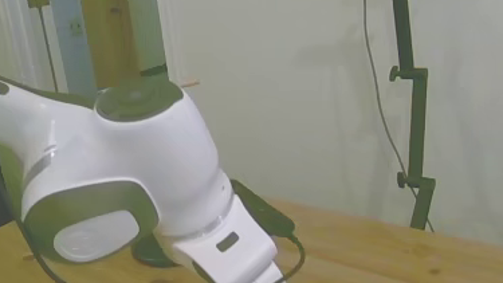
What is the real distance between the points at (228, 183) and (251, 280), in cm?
8.9
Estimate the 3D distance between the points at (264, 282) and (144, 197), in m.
0.136
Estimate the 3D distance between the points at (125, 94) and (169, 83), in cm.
3.8
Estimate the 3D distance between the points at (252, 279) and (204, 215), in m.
0.072
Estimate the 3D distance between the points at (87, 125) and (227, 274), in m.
0.173
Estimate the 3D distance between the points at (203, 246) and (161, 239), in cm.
4.5
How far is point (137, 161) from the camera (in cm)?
42.1
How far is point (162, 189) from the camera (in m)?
0.437
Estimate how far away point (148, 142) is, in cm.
41.3
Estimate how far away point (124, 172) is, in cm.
42.4
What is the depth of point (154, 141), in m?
0.414
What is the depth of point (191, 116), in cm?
43.2
